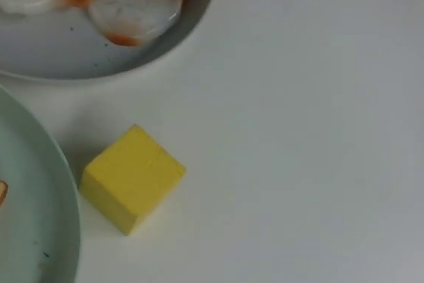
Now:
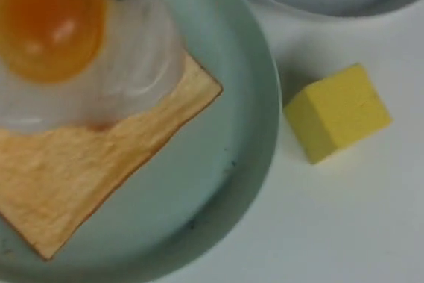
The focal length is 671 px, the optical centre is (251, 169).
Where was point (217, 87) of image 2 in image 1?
[1, 185]
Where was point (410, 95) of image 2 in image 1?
[208, 130]
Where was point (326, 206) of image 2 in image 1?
[154, 266]
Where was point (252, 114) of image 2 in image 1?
[51, 202]
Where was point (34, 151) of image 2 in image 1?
out of view
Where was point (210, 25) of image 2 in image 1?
out of view
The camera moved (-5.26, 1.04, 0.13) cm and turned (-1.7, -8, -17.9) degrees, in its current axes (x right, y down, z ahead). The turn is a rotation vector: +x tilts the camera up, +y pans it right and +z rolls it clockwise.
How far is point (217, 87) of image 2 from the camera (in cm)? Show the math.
Match in image 1: (1, 185)
Lens distortion: small
With the camera's turn undone = (1, 185) rotated by (1.7, 8, 17.9) degrees = (111, 105)
Shift in x = 111 − 217 = -106 px
Pixels from centre = 111 − 251 = -140 px
Depth = (focal length × move right − pixels from centre × move ahead) / shift = (671 × (-5.26) − (-140) × 0.13) / (-106) = (-3529.46 − (-18.2)) / (-106) = -3511.26 / (-106) = 33.1 cm
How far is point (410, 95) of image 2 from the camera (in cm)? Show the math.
Match in image 1: (208, 130)
Lens distortion: small
With the camera's turn undone = (208, 130) rotated by (1.7, 8, 17.9) degrees = (318, 113)
Shift in x = 318 − 410 = -92 px
Pixels from centre = 318 − 251 = 67 px
Depth = (focal length × move right − pixels from centre × move ahead) / shift = (671 × (-5.26) − 67 × 0.13) / (-92) = (-3529.46 − 8.71) / (-92) = -3538.17 / (-92) = 38.5 cm
